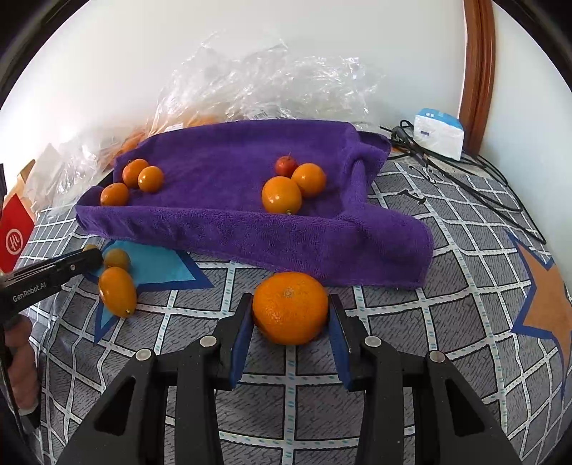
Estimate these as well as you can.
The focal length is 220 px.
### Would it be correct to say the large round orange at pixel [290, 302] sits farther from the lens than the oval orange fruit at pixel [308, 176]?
no

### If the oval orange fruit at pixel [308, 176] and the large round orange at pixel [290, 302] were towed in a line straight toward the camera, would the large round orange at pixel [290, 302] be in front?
yes

